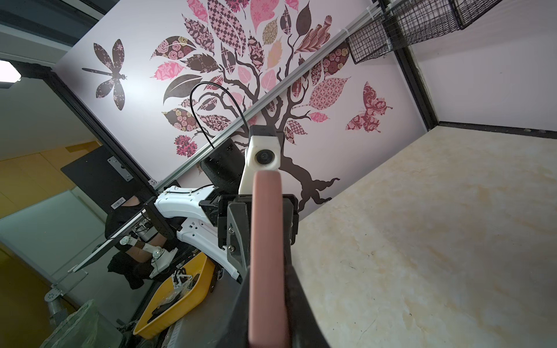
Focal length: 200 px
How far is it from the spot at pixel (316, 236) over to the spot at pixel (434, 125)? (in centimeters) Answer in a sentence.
My estimate is 61.7 cm.
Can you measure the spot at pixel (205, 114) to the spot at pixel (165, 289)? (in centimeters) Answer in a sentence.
The distance is about 81.7 cm.
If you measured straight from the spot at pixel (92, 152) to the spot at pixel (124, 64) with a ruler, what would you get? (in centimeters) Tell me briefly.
Approximately 37.0 cm.
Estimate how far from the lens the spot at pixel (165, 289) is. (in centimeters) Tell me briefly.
Roughly 94.5 cm.
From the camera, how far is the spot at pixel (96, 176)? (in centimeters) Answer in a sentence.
That's 78.7 cm.
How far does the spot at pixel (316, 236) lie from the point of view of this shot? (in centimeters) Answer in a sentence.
I'd say 65.4 cm.
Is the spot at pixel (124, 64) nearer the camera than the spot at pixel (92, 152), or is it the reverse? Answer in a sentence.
The closer one is the spot at pixel (124, 64).
